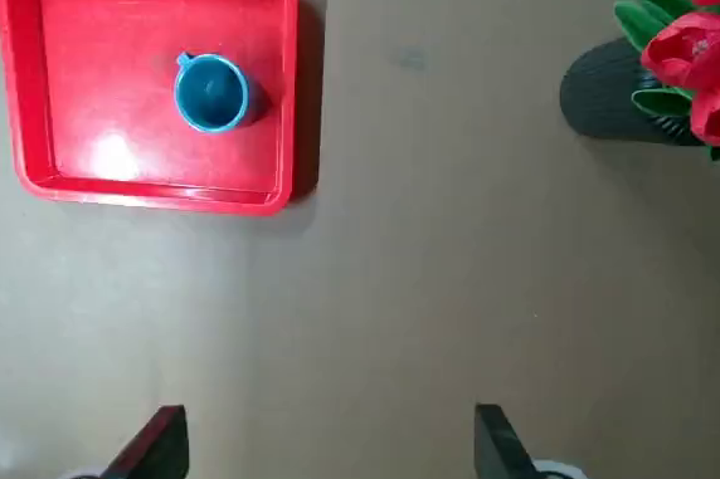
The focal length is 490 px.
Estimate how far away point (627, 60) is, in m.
0.343
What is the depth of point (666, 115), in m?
0.292
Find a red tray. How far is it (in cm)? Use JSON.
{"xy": [96, 25], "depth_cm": 54.7}
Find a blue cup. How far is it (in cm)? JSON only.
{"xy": [213, 91], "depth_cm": 53.5}
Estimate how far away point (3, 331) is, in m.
0.652
